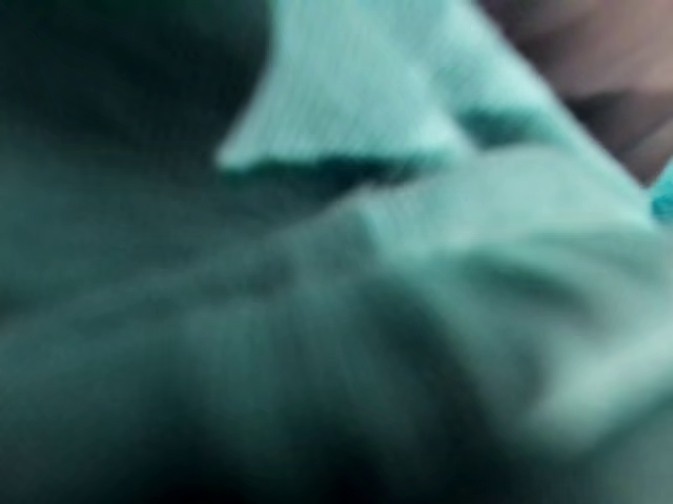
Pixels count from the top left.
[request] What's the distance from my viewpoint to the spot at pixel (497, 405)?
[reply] 4.7cm, roughly.
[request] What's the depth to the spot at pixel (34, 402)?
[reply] It's about 3.7cm away.
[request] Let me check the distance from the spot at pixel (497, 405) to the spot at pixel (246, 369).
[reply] Around 3.7cm.
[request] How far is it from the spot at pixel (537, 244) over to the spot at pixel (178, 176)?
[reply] Around 8.4cm, point to point.
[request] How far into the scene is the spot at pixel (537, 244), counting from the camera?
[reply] 7.7cm, roughly.
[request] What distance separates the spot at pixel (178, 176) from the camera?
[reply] I'd say 6.8cm.
